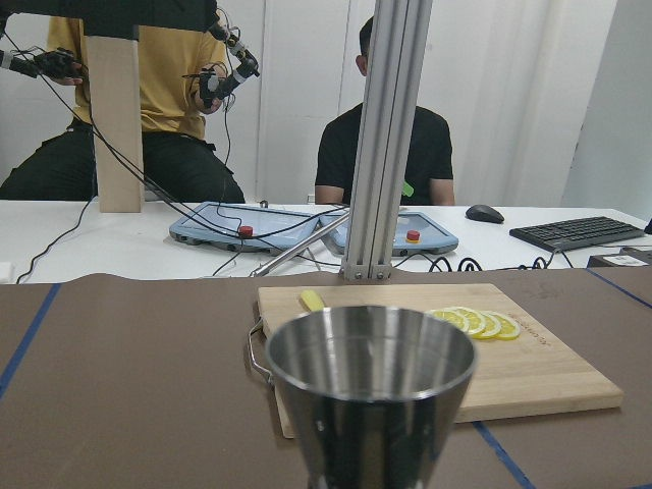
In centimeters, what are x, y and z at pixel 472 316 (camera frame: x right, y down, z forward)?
(16.6, 7.9, 54.1)

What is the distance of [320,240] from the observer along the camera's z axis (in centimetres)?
109.0

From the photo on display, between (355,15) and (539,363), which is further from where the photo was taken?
(355,15)

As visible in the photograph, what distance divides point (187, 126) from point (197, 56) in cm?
22.5

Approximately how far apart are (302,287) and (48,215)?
799mm

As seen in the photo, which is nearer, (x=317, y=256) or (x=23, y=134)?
(x=317, y=256)

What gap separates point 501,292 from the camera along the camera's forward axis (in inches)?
25.07

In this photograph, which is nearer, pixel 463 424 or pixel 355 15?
pixel 463 424

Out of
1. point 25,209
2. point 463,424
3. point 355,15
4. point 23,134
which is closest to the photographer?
point 463,424

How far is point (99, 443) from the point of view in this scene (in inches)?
14.09

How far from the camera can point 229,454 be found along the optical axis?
360 millimetres

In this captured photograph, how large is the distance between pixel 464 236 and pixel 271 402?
910mm

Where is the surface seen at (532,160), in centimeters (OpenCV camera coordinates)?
(107.7, -45.5, 248.1)

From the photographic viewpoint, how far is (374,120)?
0.584 metres

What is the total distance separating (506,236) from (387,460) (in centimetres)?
113.7

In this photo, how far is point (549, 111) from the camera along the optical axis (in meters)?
2.360

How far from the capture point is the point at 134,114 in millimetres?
1098

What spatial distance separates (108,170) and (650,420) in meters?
1.108

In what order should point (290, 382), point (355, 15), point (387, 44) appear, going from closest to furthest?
1. point (290, 382)
2. point (387, 44)
3. point (355, 15)

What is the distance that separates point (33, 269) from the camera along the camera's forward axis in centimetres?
83.2

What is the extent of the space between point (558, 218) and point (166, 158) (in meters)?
1.220

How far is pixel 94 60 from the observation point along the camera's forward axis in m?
1.027

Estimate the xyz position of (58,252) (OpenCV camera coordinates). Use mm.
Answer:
(-515, 10, 909)
